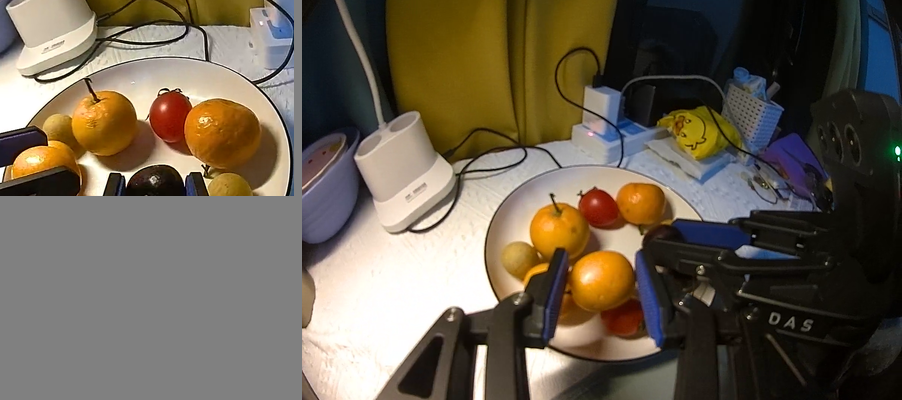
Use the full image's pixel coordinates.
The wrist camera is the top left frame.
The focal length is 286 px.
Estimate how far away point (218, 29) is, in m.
0.289
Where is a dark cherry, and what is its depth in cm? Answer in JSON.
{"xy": [155, 194], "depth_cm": 11.8}
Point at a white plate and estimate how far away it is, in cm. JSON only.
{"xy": [256, 95], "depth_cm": 17.0}
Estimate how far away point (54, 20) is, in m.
0.300
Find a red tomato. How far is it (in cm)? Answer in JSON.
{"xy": [170, 117], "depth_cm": 17.2}
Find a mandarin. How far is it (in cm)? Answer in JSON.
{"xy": [222, 132], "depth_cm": 14.1}
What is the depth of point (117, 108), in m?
0.172
